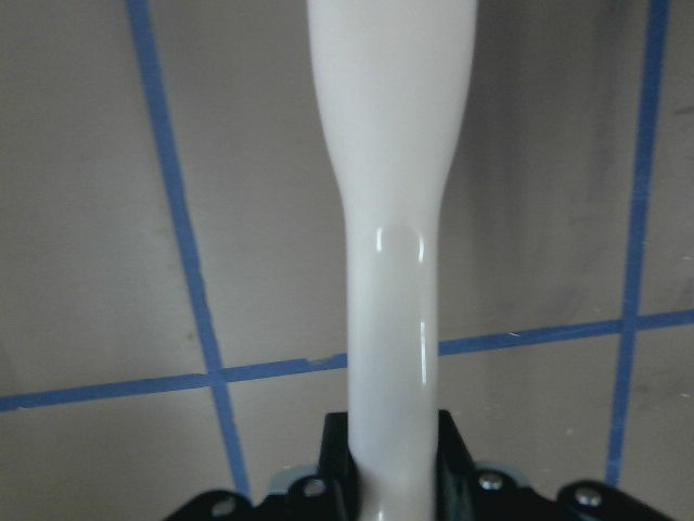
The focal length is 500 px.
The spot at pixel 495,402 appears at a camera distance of 31.1 cm.
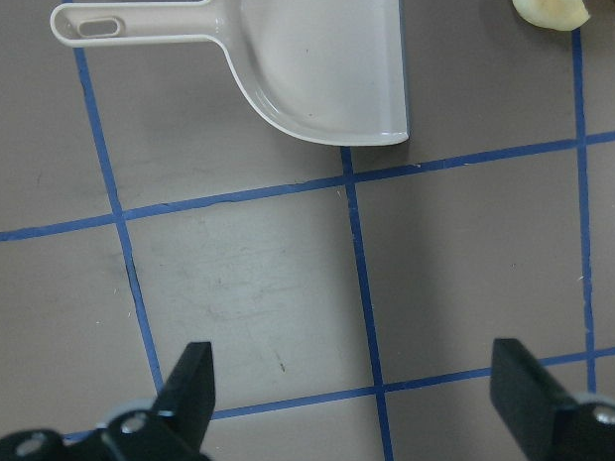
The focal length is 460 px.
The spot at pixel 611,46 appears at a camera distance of 45.0 cm.
